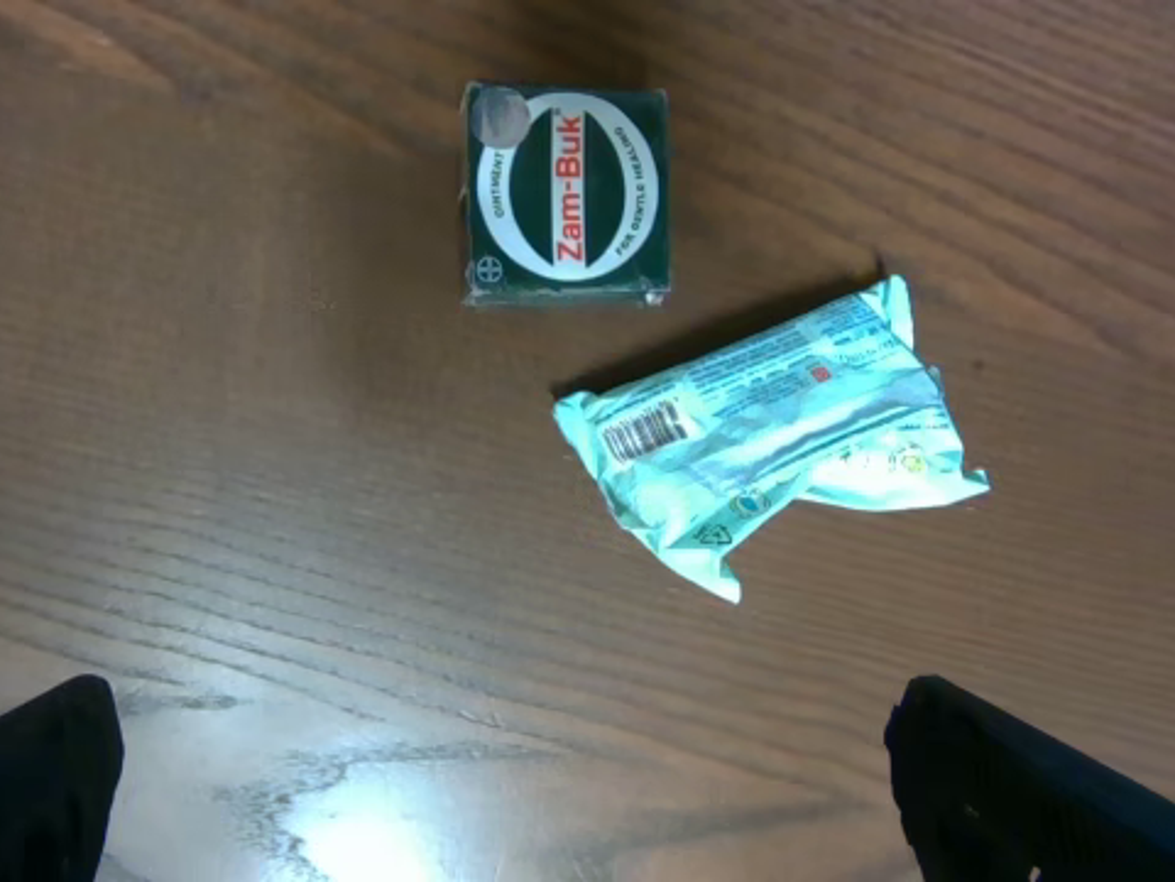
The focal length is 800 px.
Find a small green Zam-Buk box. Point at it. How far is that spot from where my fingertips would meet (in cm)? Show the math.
Where the fingertips would meet: pixel (494, 724), depth ≈ 9.5 cm
Small green Zam-Buk box: pixel (569, 145), depth ≈ 23.8 cm
Forward = object depth - fingertip depth = 23.8 - 9.5 = 14.3 cm
Right of the fingertips ≈ 2.1 cm
Down from the fingertips ≈ -12.3 cm
Straight-line distance = sqrt(forward^2 + right^2 + down^2) = sqrt(14.3^2 + 2.1^2 + (-12.3)^2) = 19.0 cm
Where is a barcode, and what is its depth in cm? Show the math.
Pixel: (649, 429)
Opposite edges: (610, 447), (680, 417)
Size in pixels = sqrt((680 - 610)^2 + (447 - 417)^2) = 76 px
True size ≈ 2.3 cm
Distance from the camera = focal length * true size / size in pixels = 800 * 2.3 / 76 = 24.2 cm
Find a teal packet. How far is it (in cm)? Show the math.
Pixel: (796, 417)
Opposite edges: (614, 514), (937, 380)
Size in pixels = sqrt((937 - 614)^2 + (514 - 380)^2) = 350 px
True size ≈ 10.7 cm
Distance from the camera = focal length * true size / size in pixels = 800 * 10.7 / 350 = 24.5 cm
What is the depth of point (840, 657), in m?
0.282
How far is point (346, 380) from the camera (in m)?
0.255
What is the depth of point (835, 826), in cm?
28.4
